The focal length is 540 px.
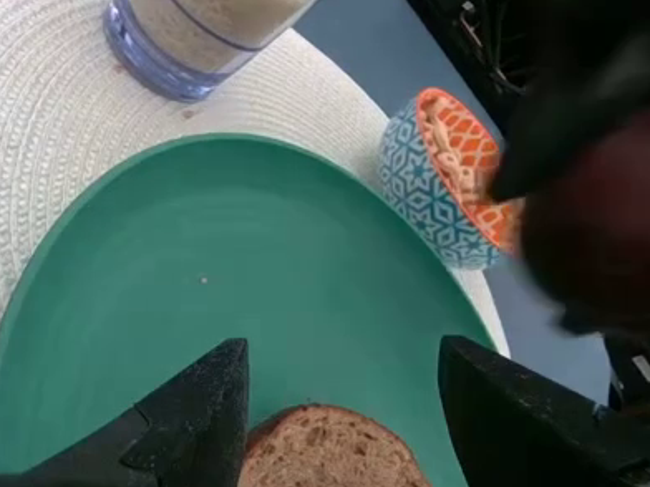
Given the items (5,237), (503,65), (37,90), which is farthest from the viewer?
(503,65)

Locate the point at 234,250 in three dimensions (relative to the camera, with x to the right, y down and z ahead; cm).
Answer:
(-3.9, 0.3, 22.8)

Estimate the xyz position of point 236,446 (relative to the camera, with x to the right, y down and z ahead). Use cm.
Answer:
(-1.5, 3.5, 9.0)

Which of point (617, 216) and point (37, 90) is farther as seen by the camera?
point (37, 90)

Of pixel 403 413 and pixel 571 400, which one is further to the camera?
pixel 403 413

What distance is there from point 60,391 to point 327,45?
0.34 m

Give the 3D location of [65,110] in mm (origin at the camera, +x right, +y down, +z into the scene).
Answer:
(-103, -53, 209)

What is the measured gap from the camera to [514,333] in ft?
1.40

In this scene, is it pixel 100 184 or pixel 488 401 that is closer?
pixel 488 401

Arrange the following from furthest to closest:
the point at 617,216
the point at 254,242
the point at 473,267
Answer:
1. the point at 473,267
2. the point at 254,242
3. the point at 617,216

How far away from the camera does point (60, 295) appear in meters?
0.15

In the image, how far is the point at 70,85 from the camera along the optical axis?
216 mm

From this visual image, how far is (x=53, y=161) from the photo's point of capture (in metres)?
0.20

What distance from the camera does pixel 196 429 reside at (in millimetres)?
68

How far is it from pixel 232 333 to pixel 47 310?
8.3cm

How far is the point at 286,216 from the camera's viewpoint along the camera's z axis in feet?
0.84

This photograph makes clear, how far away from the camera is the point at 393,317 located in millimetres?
287

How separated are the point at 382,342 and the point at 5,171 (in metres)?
0.19

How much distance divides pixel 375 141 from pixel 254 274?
196 mm

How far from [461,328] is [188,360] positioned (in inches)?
6.45

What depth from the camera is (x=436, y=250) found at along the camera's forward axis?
1.046 ft

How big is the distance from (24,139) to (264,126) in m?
0.14

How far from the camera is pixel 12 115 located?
0.19 m
